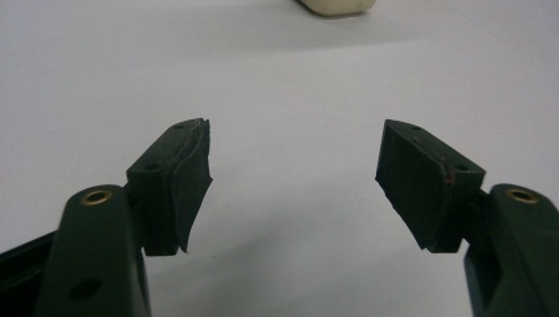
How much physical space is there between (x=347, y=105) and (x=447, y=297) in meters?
0.126

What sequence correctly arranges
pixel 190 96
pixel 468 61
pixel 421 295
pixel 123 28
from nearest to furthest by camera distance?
1. pixel 421 295
2. pixel 190 96
3. pixel 123 28
4. pixel 468 61

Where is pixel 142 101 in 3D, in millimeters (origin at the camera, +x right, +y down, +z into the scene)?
(-81, -34, 170)

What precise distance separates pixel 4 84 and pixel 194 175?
15.4 centimetres

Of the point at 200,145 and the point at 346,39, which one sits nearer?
the point at 200,145

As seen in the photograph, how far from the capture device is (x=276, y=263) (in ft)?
0.403

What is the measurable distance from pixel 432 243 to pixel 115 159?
0.140 metres

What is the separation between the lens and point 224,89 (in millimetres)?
190

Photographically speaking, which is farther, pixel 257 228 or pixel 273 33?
pixel 273 33

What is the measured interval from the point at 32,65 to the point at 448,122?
0.910ft

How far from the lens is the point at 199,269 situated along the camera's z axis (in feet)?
0.381

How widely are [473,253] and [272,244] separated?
0.254 feet

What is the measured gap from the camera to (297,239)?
131 millimetres

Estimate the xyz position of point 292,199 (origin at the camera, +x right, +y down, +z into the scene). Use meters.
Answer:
(0.006, 0.021, 0.144)

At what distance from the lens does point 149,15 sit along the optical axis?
234 mm

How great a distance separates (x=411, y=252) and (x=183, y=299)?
10.3cm

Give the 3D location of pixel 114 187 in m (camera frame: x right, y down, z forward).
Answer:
(-0.044, 0.008, 0.076)

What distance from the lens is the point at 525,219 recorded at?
0.209 feet

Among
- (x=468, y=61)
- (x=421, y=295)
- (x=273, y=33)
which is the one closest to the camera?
(x=421, y=295)

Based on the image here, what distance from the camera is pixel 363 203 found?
5.89 inches

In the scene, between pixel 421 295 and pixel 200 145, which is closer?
pixel 200 145

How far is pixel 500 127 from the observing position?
21.3cm

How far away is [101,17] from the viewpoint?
0.221 meters
